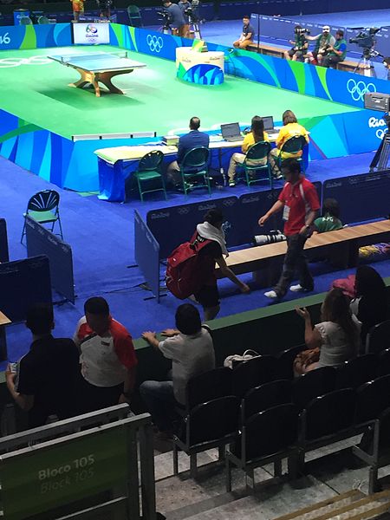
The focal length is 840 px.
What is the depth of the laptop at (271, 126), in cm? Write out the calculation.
Endpoints: (269, 115), (272, 134)
Actual size ≈ 32.6 cm
Apparent size = sqrt((272 - 269)^2 + (134 - 115)^2) = 19 px
Depth = focal length * actual size / apparent size = 840 * 32.6 / 19 = 1441.3 cm
